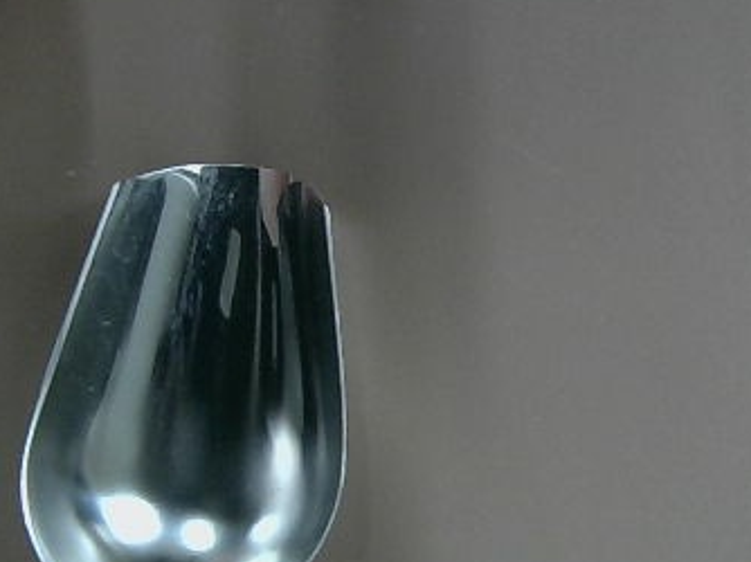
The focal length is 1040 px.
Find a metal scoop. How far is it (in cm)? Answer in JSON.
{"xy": [192, 401], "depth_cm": 32.7}
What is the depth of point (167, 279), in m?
0.33
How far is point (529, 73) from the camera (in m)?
0.35
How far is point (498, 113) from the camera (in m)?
0.35
